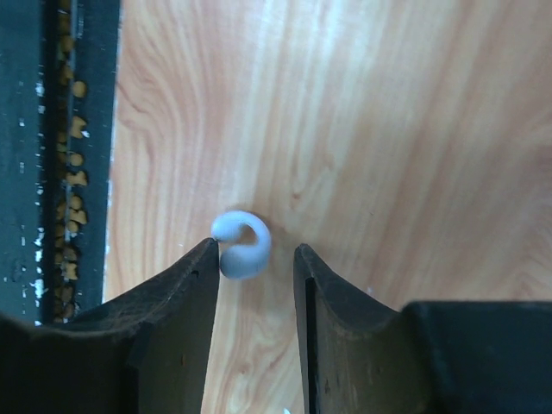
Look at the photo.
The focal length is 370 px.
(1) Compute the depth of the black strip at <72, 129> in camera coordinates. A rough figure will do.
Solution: 17 cm.
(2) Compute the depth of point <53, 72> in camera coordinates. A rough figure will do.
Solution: 16 cm.
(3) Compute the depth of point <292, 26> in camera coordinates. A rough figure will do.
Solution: 13 cm.
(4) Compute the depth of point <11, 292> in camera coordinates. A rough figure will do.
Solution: 19 cm.
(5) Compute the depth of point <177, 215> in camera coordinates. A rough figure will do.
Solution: 16 cm.
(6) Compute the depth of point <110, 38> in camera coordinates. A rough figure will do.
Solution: 16 cm.
